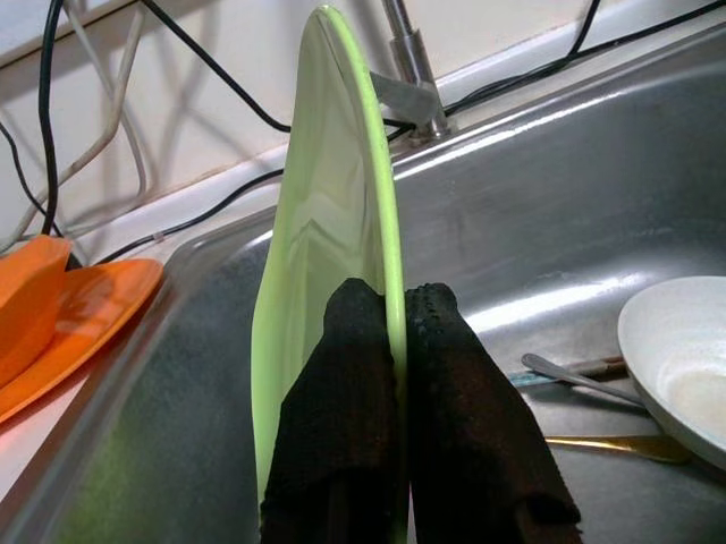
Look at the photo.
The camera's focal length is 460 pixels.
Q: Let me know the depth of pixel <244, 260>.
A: The depth is 37.5 centimeters.
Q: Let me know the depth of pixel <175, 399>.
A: The depth is 29.7 centimeters.
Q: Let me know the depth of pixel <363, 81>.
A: The depth is 9.4 centimeters.
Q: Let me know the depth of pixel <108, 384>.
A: The depth is 26.7 centimeters.
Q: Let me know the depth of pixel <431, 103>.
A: The depth is 37.6 centimeters.
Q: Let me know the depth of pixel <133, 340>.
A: The depth is 30.3 centimeters.
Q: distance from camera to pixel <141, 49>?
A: Pixel <141, 49> sits about 40.2 centimeters away.
